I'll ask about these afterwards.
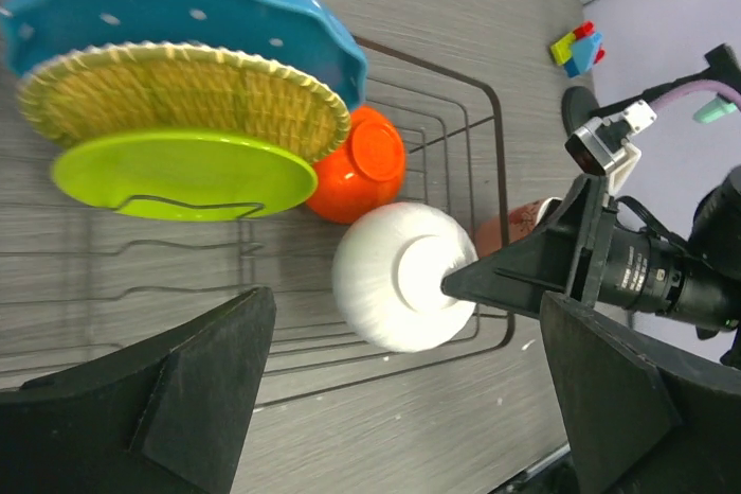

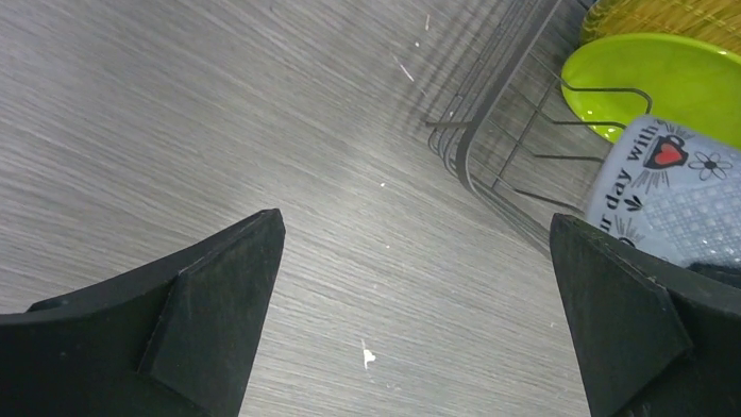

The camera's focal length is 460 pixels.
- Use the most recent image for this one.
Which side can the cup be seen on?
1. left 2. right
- 2
